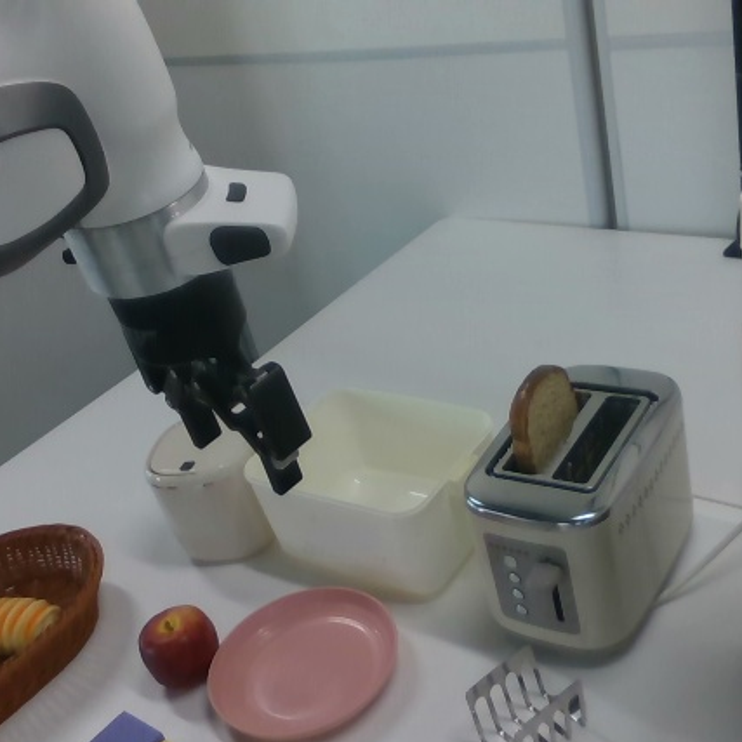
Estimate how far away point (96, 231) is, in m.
0.572
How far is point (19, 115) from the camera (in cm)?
49.5
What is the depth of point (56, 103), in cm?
50.8
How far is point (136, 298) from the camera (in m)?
0.625
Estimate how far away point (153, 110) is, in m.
0.550
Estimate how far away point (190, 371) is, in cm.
67.7
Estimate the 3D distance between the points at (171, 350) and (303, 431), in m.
0.096
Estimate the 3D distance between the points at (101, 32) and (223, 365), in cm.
20.6
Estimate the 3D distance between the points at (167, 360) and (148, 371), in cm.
10.0
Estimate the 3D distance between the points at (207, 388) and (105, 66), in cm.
21.1
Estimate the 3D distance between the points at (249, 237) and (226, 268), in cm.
5.3
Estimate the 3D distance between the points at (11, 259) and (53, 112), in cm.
7.4
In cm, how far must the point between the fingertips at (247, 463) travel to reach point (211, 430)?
4.5
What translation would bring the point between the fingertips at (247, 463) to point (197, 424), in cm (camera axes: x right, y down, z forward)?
-3.8, -2.7, 1.3
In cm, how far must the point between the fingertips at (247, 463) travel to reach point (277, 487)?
5.1
